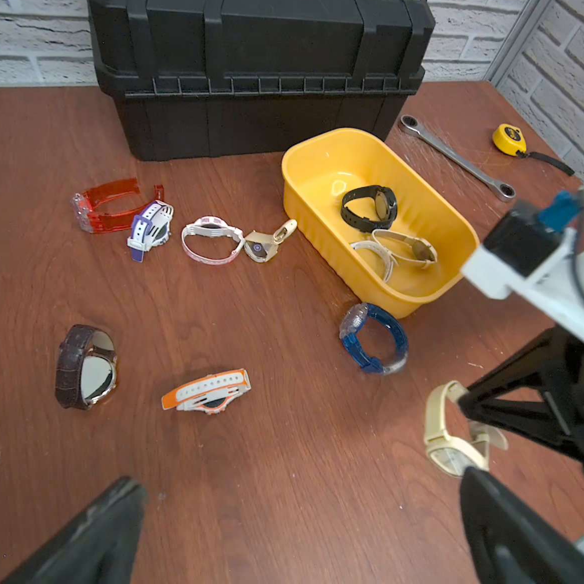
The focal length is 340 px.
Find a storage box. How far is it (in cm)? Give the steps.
Position in the image: (235, 68)
Edge pixels: (96, 72), (423, 72)
Span in the image = 423 - 96 = 327 px
Real span ≈ 40.0 cm
Distance from the camera = focal length × real span / span in the image = 340 × 40.0 / 327 = 41.6 cm
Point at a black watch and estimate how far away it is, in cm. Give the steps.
Position in the image: (384, 200)
Edge pixels: (341, 214), (397, 203)
Span in the image = √((397 - 341)² + (214 - 203)²) = 57 px
Real span ≈ 7.5 cm
Distance from the camera = focal length × real span / span in the image = 340 × 7.5 / 57 = 44.7 cm
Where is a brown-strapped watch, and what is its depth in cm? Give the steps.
Position in the image: (88, 357)
Edge pixels: (84, 409), (89, 326)
Span in the image = √((89 - 84)² + (409 - 326)²) = 83 px
Real span ≈ 7.0 cm
Distance from the camera = focal length × real span / span in the image = 340 × 7.0 / 83 = 28.7 cm
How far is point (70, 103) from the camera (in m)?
0.469
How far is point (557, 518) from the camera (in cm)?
32.7
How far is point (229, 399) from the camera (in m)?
0.316
